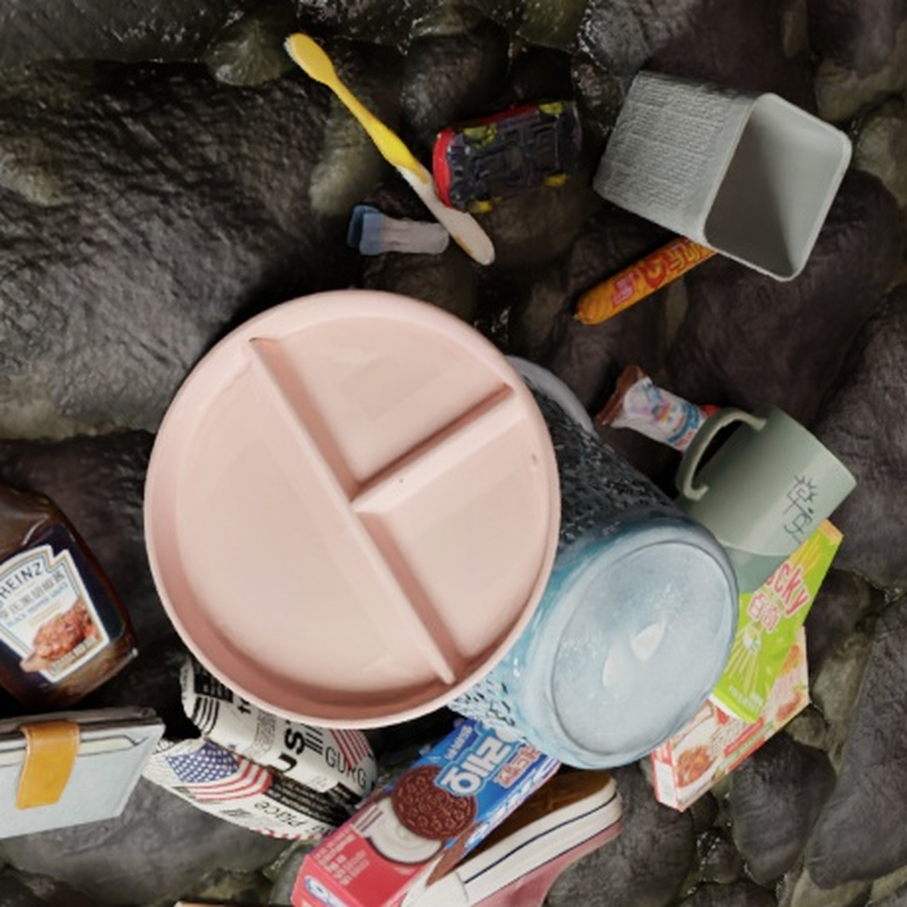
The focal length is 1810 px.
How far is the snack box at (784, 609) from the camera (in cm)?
126.2
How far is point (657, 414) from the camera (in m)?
1.16
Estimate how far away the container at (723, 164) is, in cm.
105.8
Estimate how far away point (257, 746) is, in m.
1.04
